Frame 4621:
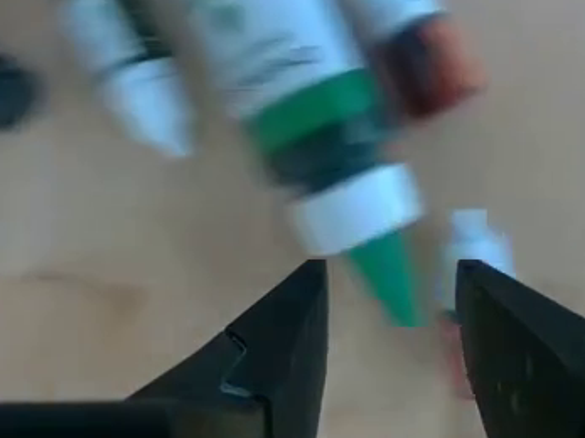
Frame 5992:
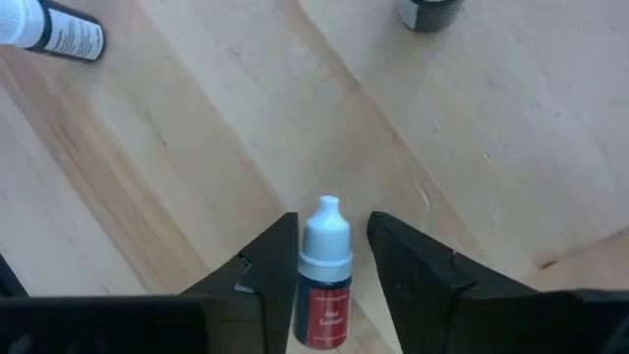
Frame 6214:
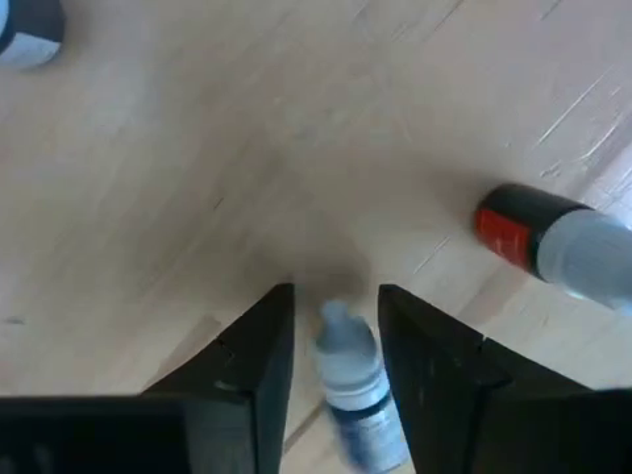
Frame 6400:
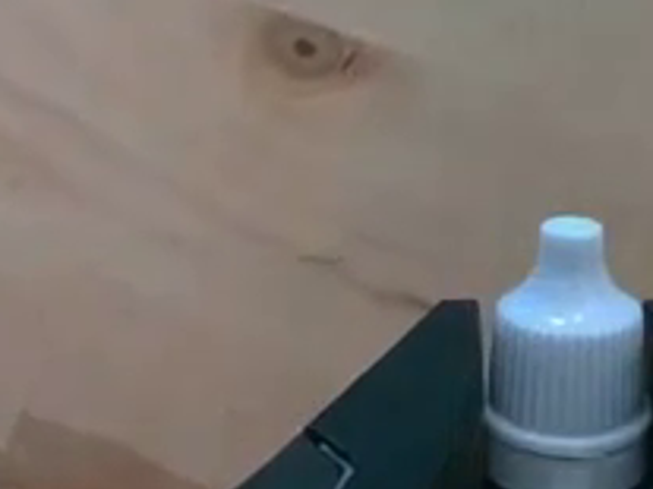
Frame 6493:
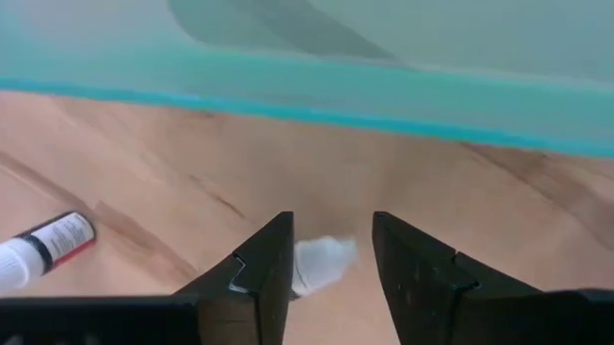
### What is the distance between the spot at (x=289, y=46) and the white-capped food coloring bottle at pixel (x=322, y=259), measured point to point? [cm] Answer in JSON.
{"answer_cm": 7.5}

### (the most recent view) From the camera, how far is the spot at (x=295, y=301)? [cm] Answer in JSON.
{"answer_cm": 13.5}

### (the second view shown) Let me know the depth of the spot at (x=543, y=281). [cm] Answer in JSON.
{"answer_cm": 9.1}

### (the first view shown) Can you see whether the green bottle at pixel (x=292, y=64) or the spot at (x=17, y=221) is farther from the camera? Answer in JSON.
{"answer": "spot at (x=17, y=221)"}

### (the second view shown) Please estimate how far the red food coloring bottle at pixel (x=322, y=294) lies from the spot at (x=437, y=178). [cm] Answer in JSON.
{"answer_cm": 4.7}

